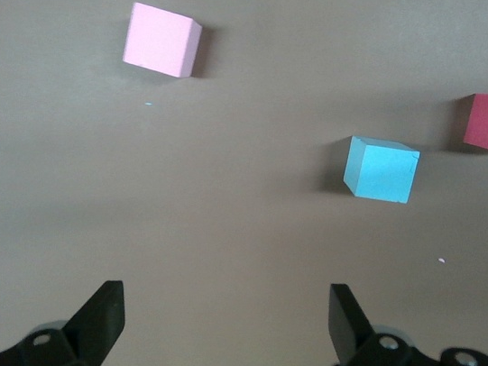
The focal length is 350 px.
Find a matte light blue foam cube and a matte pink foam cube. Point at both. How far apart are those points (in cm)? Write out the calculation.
Matte light blue foam cube: at (382, 167), depth ≈ 37.9 cm
Matte pink foam cube: at (162, 38), depth ≈ 35.1 cm
Gap in the image plane ≈ 26.5 cm
Depth gap = 37.9 − 35.1 = 2.8 cm
Distance = √(gap in the image plane² + depth gap²) = √(26.5² + 2.8²) = 26.6 cm
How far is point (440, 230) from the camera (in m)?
0.460
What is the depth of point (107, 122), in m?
0.439
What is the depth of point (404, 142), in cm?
43.4
